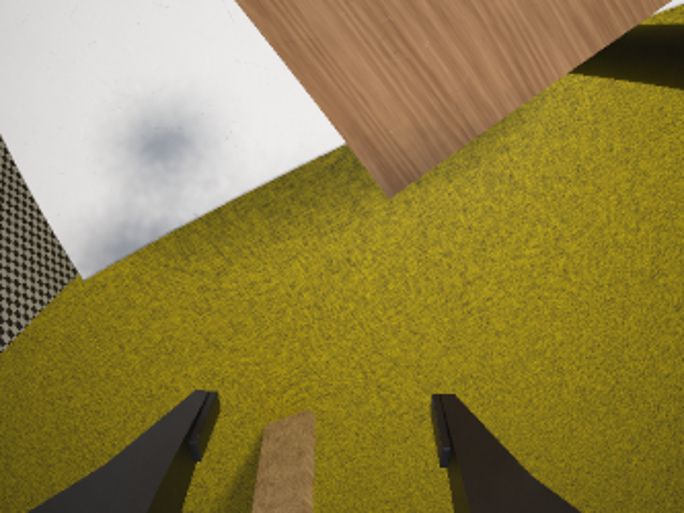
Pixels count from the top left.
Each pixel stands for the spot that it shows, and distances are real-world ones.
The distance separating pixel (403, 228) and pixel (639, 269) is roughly 79 cm.
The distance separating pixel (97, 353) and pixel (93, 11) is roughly 142 cm.
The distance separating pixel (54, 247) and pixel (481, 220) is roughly 110 cm.
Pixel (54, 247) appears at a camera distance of 52 cm.
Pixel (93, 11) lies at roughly 33 cm from the camera.
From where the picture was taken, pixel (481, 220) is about 136 cm away.
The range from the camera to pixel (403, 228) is 137 cm.
